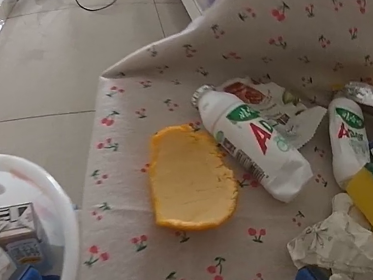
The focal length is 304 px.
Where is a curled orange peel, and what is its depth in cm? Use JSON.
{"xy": [193, 184], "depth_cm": 21.1}
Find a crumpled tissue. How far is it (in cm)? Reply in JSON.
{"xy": [340, 243], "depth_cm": 17.7}
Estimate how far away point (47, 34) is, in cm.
88.5
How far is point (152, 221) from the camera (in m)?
0.21
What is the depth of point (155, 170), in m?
0.21
